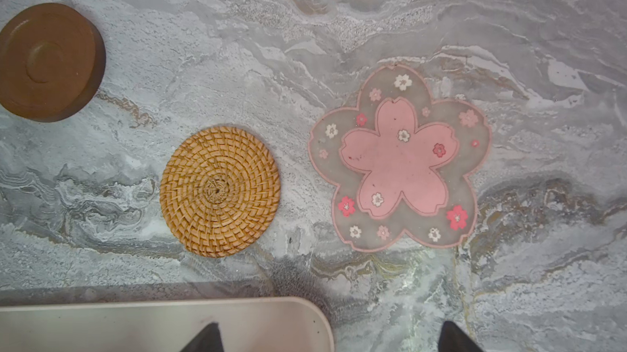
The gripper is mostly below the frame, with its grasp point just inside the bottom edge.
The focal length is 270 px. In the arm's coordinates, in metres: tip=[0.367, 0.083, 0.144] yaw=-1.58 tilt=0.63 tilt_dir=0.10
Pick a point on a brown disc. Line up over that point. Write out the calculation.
Brown disc: at (47, 53)
Spot straight below the gripper: (337, 275)
Gap right in the image ≈ -0.279 m
Gap up in the image ≈ 0.195 m
Image right, in the arm's axes = (cos(yaw), sin(yaw)) = (cos(-1.58), sin(-1.58)) = (-0.009, -1.000)
Image up, in the arm's axes = (-sin(yaw), cos(yaw)) = (1.000, -0.009)
Move = gap right * image right + gap up * image up = -0.279 * (-0.009, -1.000) + 0.195 * (1.000, -0.009) = (0.198, 0.277) m
Target = tip + move = (0.367, 0.083) + (0.198, 0.277) = (0.565, 0.360) m
Length of the move = sqrt(0.198^2 + 0.277^2) = 0.340 m
Already lined up (within 0.02 m)? 0.340 >= 0.02, so no
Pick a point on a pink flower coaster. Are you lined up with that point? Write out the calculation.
Pink flower coaster: at (398, 149)
Spot straight below the gripper: (337, 275)
Gap right in the image ≈ 0.053 m
Gap up in the image ≈ 0.099 m
Image right, in the arm's axes = (cos(yaw), sin(yaw)) = (cos(-1.58), sin(-1.58)) = (-0.009, -1.000)
Image up, in the arm's axes = (-sin(yaw), cos(yaw)) = (1.000, -0.009)
Move = gap right * image right + gap up * image up = 0.053 * (-0.009, -1.000) + 0.099 * (1.000, -0.009) = (0.099, -0.054) m
Target = tip + move = (0.367, 0.083) + (0.099, -0.054) = (0.466, 0.029) m
Length of the move = sqrt(0.099^2 + (-0.054)^2) = 0.113 m
Lined up (within 0.02 m)? 0.113 >= 0.02, so no
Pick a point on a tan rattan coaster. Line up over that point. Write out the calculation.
Tan rattan coaster: at (219, 187)
Spot straight below the gripper: (337, 275)
Gap right in the image ≈ -0.104 m
Gap up in the image ≈ 0.071 m
Image right, in the arm's axes = (cos(yaw), sin(yaw)) = (cos(-1.58), sin(-1.58)) = (-0.009, -1.000)
Image up, in the arm's axes = (-sin(yaw), cos(yaw)) = (1.000, -0.009)
Move = gap right * image right + gap up * image up = -0.104 * (-0.009, -1.000) + 0.071 * (1.000, -0.009) = (0.072, 0.103) m
Target = tip + move = (0.367, 0.083) + (0.072, 0.103) = (0.439, 0.186) m
Length of the move = sqrt(0.072^2 + 0.103^2) = 0.126 m
Already lined up (within 0.02 m)? 0.126 >= 0.02, so no
